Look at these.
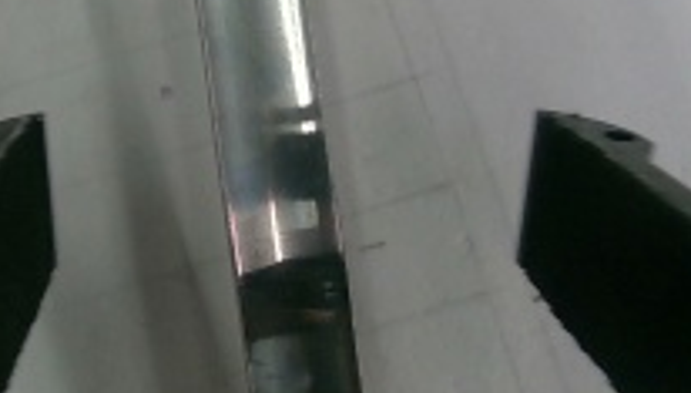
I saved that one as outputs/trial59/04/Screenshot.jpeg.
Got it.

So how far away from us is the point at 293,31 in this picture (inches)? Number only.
4.6
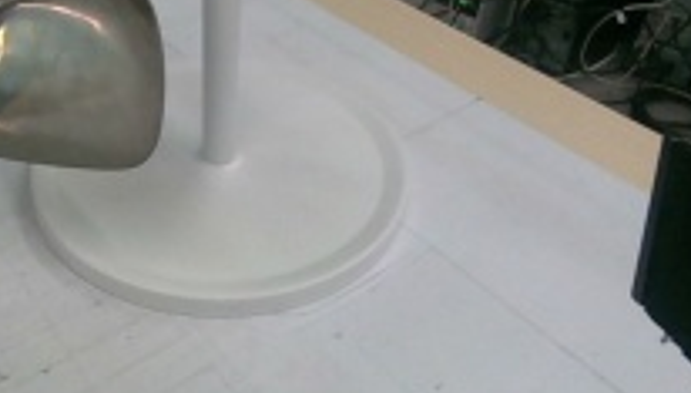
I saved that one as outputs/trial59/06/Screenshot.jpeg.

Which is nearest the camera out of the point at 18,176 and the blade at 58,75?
blade at 58,75
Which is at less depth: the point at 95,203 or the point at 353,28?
point at 95,203
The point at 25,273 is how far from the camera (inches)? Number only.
13.3
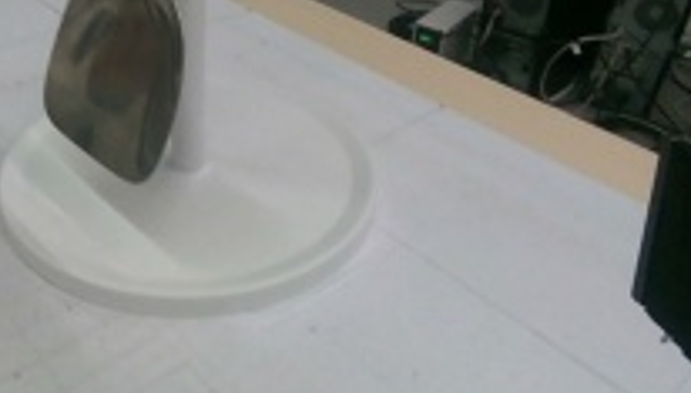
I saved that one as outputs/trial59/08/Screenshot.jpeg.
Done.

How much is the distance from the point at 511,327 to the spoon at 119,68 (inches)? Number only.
8.2
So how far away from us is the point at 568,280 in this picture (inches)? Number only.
15.0
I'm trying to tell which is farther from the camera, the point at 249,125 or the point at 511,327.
point at 249,125
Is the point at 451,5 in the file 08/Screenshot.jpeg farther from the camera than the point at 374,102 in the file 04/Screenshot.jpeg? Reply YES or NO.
YES
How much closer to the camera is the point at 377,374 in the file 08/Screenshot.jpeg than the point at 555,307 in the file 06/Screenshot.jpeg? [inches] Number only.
2.0
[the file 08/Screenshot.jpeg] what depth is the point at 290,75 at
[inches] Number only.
20.5
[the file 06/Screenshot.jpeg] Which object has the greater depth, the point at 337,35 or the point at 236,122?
point at 337,35
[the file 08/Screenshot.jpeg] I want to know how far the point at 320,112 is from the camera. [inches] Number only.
18.2
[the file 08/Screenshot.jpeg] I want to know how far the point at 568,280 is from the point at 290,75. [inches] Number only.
9.4
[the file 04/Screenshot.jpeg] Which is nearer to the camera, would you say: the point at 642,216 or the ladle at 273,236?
point at 642,216
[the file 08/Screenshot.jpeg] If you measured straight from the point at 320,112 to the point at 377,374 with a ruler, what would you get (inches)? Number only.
7.6
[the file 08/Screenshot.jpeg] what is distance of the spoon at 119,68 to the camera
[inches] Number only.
12.0
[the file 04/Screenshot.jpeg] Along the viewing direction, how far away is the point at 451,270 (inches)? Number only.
5.2
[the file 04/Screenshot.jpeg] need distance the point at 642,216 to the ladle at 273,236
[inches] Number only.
2.1
